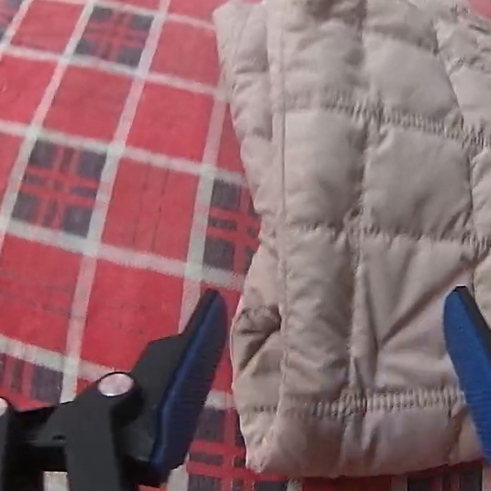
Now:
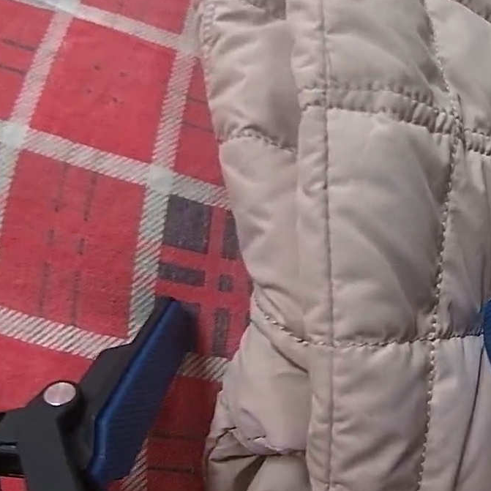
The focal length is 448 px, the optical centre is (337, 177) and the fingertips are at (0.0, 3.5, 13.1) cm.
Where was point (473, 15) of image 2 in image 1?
[401, 44]
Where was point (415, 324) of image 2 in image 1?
[341, 221]
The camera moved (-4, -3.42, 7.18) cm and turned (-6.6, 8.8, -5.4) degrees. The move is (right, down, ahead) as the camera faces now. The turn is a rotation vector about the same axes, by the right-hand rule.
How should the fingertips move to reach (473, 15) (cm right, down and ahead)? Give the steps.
Match in image 1: (401, 44)
Lens distortion: large, but it mostly cancels out here
With the camera's turn undone = (401, 44) rotated by (6.6, -8.8, 5.4) degrees = (348, -9)
Shift in x = 348 - 473 = -125 px
Pixels from centre = 348 - 337 = 11 px
Depth = (focal length × move right - pixels from centre × move ahead) / shift = (448 × (-4) - 11 × 7.18) / (-125) = (-1792 - 78.98) / (-125) = -1870.98 / (-125) = 15.0 cm
Right of the camera ≈ 5.0 cm
Down from the camera ≈ -5.9 cm
Offset = (right, down, depth) - fingertips = (5.0, -5.9, 15.0) - (0.0, 3.5, 13.1) = (5.0, -9.4, 1.9) cm
If I closed now, would that point be between the fingertips? no
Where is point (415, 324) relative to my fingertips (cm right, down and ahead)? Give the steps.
Match in image 1: (341, 221)
Lens distortion: small
With the camera's turn undone = (341, 221) rotated by (6.6, -8.8, 5.4) degrees = (270, 166)
Shift in y = 166 - 324 = -158 px
Pixels from centre = 166 - 177 = -11 px
Depth = (focal length × move down - pixels from centre × move ahead) / shift = (448 × (-3.42) - (-11) × 7.18) / (-158) = (-1532.16 - (-78.98)) / (-158) = -1453.18 / (-158) = 9.2 cm
Right of the camera ≈ 1.7 cm
Down from the camera ≈ 3.2 cm
Offset = (right, down, depth) - fingertips = (1.7, 3.2, 9.2) - (0.0, 3.5, 13.1) = (1.7, -0.3, -3.9) cm
If I closed now, would that point be between the fingertips? maybe
